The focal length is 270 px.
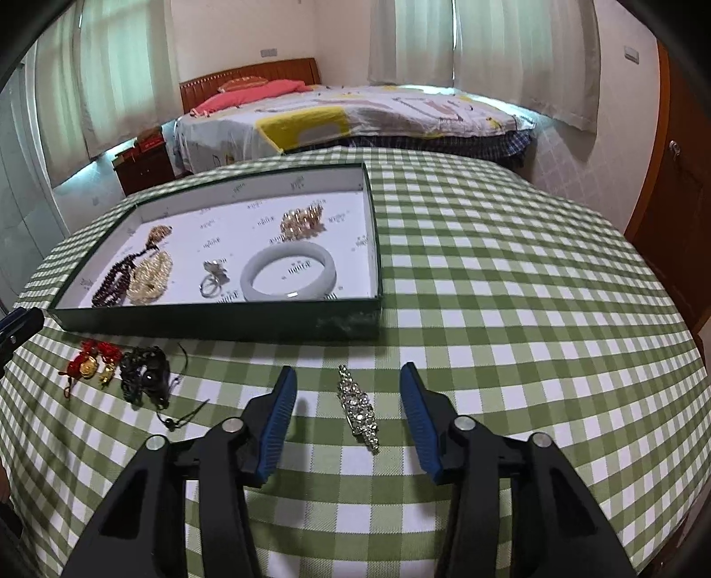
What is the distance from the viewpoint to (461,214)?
10.02 inches

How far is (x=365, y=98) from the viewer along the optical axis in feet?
2.468

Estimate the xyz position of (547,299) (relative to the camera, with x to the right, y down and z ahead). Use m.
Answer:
(0.155, -0.004, 0.168)

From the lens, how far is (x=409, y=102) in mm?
745

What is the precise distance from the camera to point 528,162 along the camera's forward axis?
1126 millimetres

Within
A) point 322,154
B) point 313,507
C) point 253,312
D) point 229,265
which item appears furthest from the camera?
point 322,154

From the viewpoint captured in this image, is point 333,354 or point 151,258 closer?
point 333,354

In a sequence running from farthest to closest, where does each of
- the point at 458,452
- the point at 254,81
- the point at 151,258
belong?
the point at 254,81 → the point at 151,258 → the point at 458,452

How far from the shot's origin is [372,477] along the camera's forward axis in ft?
0.341

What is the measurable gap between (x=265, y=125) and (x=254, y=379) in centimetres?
52.3

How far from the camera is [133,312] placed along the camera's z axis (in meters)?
0.139

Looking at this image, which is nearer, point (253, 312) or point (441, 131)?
point (253, 312)

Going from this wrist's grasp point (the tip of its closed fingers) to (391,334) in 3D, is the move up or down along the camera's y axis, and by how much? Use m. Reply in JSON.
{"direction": "up", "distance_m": 0.020}

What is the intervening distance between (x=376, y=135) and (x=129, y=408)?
71.7cm

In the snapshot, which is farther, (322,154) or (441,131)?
(441,131)

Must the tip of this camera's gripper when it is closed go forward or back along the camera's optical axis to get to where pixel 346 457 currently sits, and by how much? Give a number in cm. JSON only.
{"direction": "back", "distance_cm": 1.8}

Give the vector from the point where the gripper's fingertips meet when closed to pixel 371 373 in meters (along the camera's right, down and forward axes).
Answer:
(0.012, -0.001, 0.012)

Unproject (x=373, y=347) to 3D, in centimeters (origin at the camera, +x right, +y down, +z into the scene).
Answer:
(1.5, 2.3, 15.3)

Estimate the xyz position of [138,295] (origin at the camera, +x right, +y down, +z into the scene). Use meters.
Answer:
(-0.178, -0.008, 0.184)

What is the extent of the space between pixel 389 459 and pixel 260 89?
7.694 feet

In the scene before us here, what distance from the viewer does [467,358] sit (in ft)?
0.467

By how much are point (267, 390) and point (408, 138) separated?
762 mm

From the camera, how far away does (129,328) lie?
0.156 meters

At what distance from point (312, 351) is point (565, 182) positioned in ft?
5.363

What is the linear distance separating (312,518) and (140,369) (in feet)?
0.471

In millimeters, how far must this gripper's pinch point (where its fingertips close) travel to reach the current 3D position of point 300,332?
40

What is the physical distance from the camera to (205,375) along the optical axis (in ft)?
0.470
